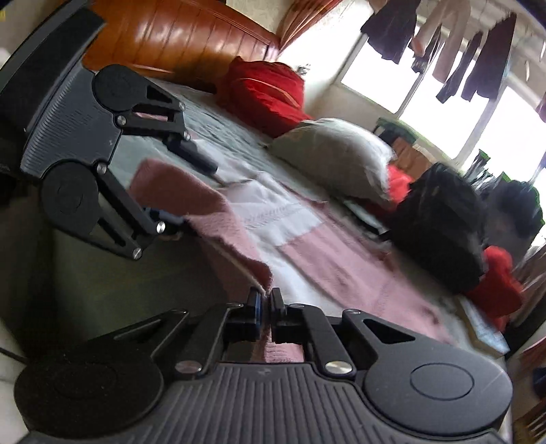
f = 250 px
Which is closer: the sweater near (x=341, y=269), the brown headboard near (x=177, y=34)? the sweater
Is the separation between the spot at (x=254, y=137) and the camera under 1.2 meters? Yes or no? yes
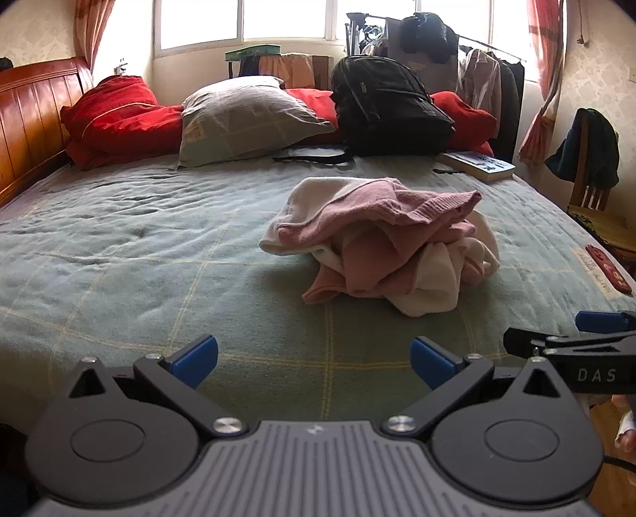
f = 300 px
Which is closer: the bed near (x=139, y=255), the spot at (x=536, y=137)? the bed near (x=139, y=255)
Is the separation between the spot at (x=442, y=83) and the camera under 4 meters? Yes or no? yes
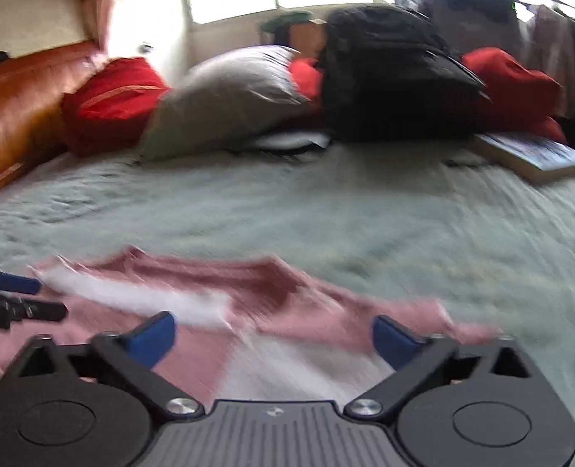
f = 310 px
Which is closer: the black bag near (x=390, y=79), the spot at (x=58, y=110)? the black bag near (x=390, y=79)
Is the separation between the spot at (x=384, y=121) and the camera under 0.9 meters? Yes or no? yes
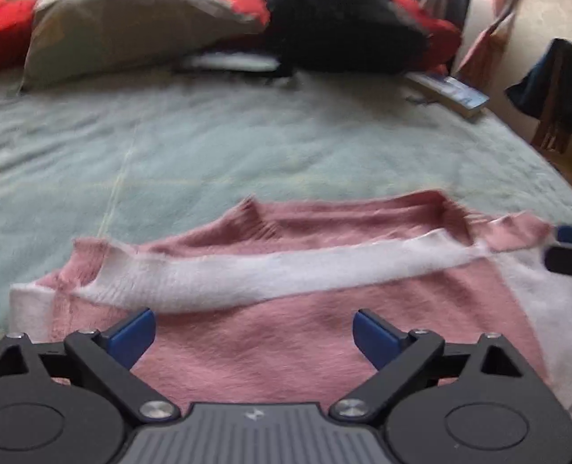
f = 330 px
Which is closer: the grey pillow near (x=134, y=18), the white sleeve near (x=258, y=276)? the white sleeve
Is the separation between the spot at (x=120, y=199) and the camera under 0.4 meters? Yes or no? yes
